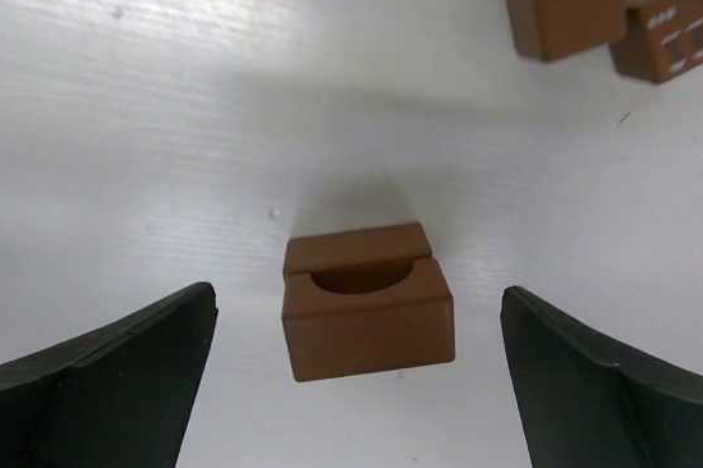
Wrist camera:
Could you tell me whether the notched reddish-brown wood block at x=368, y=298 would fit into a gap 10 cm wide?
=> yes
